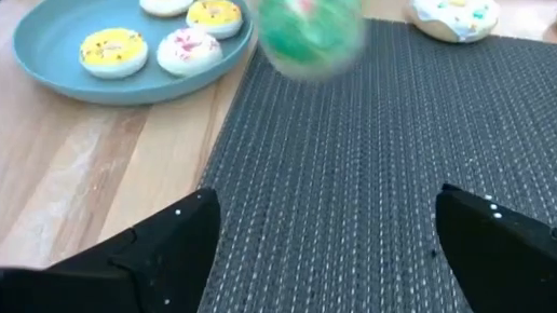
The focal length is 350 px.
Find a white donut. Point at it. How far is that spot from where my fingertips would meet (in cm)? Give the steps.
Where the fingertips would meet: at (328, 197), depth: about 10.9 cm
White donut: at (451, 11), depth: about 31.7 cm
Ahead = object depth - fingertip depth = 31.7 - 10.9 = 20.8 cm
Right of the fingertips: about 13.3 cm
Down from the fingertips: about -13.4 cm
Straight-line distance = sqrt(ahead^2 + right^2 + down^2) = sqrt(20.8^2 + 13.3^2 + (-13.4)^2) = 28.1 cm
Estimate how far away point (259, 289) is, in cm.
16.7
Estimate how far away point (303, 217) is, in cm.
19.5
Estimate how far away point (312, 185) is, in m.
0.210
